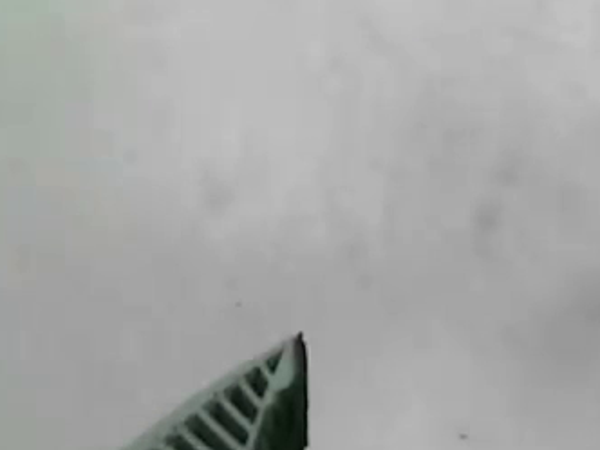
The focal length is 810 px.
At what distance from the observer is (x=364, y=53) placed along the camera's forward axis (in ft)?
0.679

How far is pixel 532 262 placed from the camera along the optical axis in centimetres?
18.5

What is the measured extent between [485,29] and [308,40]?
45 mm

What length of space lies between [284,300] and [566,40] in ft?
0.309

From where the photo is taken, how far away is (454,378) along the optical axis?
0.181 meters

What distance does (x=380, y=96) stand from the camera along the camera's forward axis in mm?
203

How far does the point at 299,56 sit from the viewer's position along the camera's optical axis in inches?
8.26

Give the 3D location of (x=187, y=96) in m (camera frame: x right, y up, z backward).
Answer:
(-0.029, 0.033, -0.212)

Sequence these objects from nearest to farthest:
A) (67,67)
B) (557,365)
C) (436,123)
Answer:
(557,365)
(436,123)
(67,67)

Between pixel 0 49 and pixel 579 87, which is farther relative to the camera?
pixel 0 49

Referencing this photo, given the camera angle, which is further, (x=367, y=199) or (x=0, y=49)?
(x=0, y=49)

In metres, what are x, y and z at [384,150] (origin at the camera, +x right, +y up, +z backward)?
(0.021, 0.018, -0.199)

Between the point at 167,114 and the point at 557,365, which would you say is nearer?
the point at 557,365

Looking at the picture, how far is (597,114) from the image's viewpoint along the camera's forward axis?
19.2 centimetres

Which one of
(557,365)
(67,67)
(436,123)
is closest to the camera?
(557,365)

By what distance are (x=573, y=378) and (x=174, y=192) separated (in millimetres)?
105

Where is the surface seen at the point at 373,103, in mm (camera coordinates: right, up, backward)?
(18, 30, -203)

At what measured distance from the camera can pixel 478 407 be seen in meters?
0.179

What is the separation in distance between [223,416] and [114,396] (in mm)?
93

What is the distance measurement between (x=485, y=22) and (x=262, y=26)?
0.057m

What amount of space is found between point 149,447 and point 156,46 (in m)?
0.140

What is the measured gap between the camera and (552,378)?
0.582 feet

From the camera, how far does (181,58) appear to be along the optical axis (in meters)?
0.216
